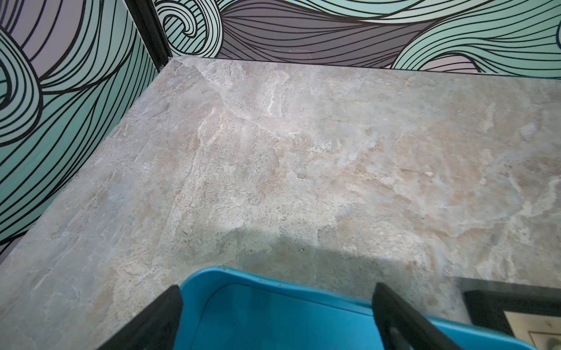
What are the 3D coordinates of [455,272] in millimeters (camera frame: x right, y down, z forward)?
(146, 71, 161)

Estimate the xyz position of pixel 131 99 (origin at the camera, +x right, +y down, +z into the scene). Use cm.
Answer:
(-25.8, -13.5, 35.0)

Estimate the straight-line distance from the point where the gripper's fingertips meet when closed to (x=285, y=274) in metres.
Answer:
0.070

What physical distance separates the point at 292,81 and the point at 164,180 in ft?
0.766

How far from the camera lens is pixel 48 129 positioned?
236 mm

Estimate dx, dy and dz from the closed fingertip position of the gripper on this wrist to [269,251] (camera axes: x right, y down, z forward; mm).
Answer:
(-6, 7, 77)

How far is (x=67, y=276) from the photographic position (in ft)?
0.528

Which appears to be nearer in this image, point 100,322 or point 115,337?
point 115,337

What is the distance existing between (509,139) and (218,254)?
14.29 inches

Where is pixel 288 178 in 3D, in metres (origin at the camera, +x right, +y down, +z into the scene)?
(0.012, -0.001, 0.213)

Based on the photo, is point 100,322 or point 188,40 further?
point 188,40

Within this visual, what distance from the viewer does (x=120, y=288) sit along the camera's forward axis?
6.13 inches

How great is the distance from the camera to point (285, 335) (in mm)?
137

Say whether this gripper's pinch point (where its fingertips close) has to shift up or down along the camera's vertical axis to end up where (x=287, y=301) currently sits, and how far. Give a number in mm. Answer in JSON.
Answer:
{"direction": "down", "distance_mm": 34}

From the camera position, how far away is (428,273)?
16.0 cm

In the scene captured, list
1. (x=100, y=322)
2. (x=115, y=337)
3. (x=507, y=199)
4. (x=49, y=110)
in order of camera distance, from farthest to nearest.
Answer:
(x=49, y=110)
(x=507, y=199)
(x=100, y=322)
(x=115, y=337)

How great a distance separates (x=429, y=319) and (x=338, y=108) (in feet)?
0.797

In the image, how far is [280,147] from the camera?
0.239 metres

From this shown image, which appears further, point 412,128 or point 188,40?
point 188,40

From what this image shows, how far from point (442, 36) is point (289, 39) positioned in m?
0.260

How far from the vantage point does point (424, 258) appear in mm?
167

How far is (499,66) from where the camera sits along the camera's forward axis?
35.4cm

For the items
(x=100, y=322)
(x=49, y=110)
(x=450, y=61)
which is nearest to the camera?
(x=100, y=322)

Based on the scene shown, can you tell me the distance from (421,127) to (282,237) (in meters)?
0.230

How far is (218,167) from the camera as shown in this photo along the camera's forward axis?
0.223 m

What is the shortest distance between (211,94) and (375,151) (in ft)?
0.799

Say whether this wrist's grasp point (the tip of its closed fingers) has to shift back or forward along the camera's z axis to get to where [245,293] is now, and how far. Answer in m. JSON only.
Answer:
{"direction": "forward", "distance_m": 0.057}
